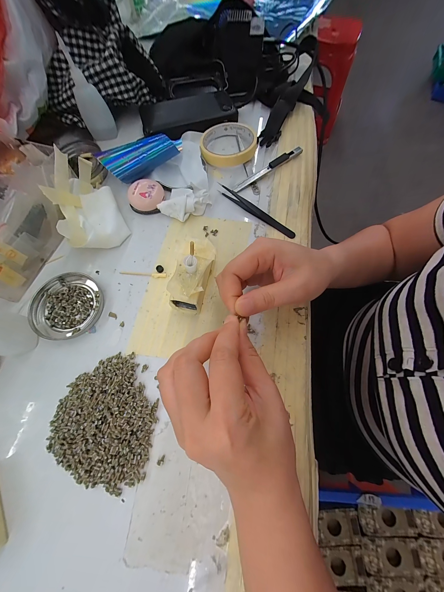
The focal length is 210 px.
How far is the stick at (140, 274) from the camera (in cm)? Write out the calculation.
Edge pixels: (120, 274), (167, 275)
Actual span across the view ≈ 5.9 cm
Span in the image = √((167 - 120)² + (275 - 274)²) = 47 px
Depth = focal length · actual span / span in the image = 210 · 5.9 / 47 = 26.4 cm
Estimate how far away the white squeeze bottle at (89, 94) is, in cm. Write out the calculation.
Edge pixels: (55, 32), (109, 140)
Actual span across the view ≈ 17.5 cm
Span in the image = √((109 - 55)² + (140 - 32)²) = 121 px
Depth = focal length · actual span / span in the image = 210 · 17.5 / 121 = 30.4 cm
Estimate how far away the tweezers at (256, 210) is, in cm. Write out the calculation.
Edge pixels: (221, 186), (295, 236)
Actual span across the view ≈ 12.4 cm
Span in the image = √((295 - 221)² + (236 - 186)²) = 89 px
Depth = focal length · actual span / span in the image = 210 · 12.4 / 89 = 29.3 cm
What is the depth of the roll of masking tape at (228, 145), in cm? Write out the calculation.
Edge pixels: (199, 145), (257, 145)
Actual span across the view ≈ 9.0 cm
Span in the image = 257 - 199 = 58 px
Depth = focal length · actual span / span in the image = 210 · 9.0 / 58 = 32.6 cm
